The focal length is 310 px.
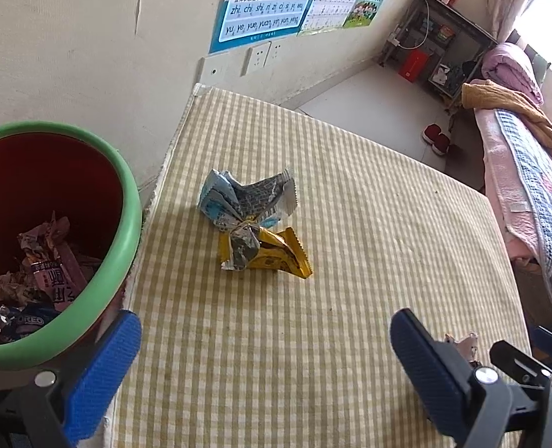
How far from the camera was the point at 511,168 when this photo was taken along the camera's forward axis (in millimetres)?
679

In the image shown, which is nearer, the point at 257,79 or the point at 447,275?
the point at 447,275

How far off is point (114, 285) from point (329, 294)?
18.5 centimetres

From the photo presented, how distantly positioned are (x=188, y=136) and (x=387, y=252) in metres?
0.26

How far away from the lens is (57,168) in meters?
0.28

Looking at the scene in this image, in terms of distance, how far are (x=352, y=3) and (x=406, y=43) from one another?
131.9cm

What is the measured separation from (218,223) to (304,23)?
830 millimetres

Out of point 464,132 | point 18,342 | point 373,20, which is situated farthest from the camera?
point 464,132

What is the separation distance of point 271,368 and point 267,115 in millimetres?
317

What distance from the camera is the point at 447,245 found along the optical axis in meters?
0.38

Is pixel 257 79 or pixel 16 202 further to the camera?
pixel 257 79

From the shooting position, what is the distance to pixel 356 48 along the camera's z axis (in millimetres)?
1435

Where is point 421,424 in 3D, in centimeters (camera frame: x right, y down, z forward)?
(14.1, 19.2, 22.6)

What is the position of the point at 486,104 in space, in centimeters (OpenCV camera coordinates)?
(101.4, -57.3, 113.9)

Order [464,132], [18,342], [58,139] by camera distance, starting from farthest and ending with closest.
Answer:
[464,132] > [58,139] > [18,342]

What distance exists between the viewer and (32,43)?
0.786 ft

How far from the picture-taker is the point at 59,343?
0.15 m

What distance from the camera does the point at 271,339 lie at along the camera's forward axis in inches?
9.28

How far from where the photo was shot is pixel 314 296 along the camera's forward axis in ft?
0.89

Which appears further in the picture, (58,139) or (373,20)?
(373,20)

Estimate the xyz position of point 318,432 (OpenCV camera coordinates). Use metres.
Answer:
(0.034, 0.164, 0.201)

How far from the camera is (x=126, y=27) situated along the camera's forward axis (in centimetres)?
35.6

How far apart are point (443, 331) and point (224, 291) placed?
244 millimetres
